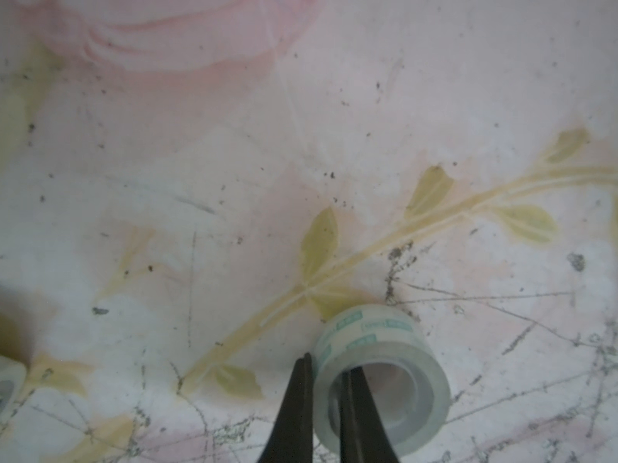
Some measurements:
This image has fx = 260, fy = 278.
Operator: How far is the point at (x=214, y=303) from me, looking through this camera in millimetres? Answer in JSON.
Robot: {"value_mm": 98}
Operator: How far away does the point at (x=297, y=234) sit from the point where this was shot in millimetres? Answer in JSON.
Robot: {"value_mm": 95}
Operator: How far off is the point at (x=484, y=230) from the point at (x=297, y=234) in millimetres? Answer in JSON.
Robot: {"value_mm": 72}
Operator: Guess how far the point at (x=167, y=280) is from the lens. Give it in millimetres. Answer in JSON.
Robot: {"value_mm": 96}
Operator: Distance of the point at (x=320, y=37) from the lens in millimetres? Answer in JSON.
Robot: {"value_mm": 85}
Operator: What depth would a depth sensor at the camera report for the point at (x=484, y=230) in millimetres? Answer in JSON.
Robot: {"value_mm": 97}
Operator: How far into the scene is the point at (x=112, y=335), counting from the camera in millimetres? Answer in JSON.
Robot: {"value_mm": 99}
Operator: From where this photo was taken, how far away is the point at (x=87, y=269) in millimetres? Answer in JSON.
Robot: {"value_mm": 95}
